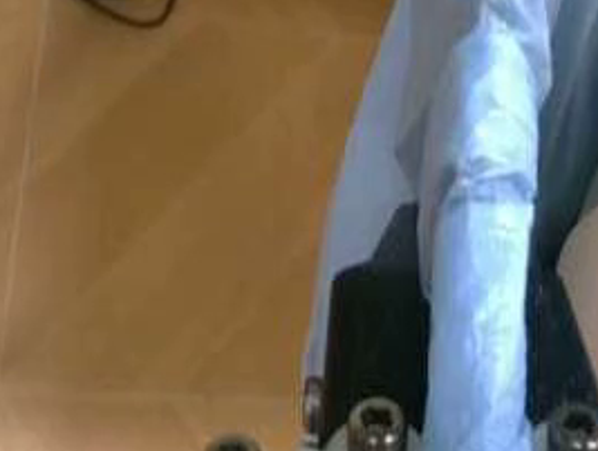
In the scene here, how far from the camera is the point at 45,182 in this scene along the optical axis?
919mm

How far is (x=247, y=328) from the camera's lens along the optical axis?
35.19 inches

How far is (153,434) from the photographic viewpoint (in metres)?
0.85

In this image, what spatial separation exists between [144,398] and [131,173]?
0.698ft

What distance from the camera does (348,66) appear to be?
3.302ft

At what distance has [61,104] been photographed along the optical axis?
3.118 feet

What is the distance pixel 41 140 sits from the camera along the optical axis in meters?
0.94

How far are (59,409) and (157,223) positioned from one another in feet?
0.65

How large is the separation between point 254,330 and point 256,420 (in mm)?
83

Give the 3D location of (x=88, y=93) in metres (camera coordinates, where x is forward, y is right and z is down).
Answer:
(0.958, -0.263, -0.125)

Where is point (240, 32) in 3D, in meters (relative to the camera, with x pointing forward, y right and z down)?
(1.006, -0.076, -0.195)

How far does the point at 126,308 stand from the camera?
0.89 meters

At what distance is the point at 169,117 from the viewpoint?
96.0 centimetres

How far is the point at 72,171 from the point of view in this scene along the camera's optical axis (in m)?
0.93

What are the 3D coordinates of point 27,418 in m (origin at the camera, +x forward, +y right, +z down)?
(0.841, -0.299, 0.162)
